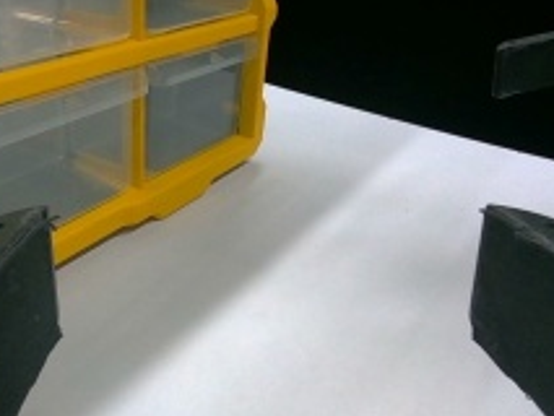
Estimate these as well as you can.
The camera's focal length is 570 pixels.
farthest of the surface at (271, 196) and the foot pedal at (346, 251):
can't see any foot pedal
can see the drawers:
yes
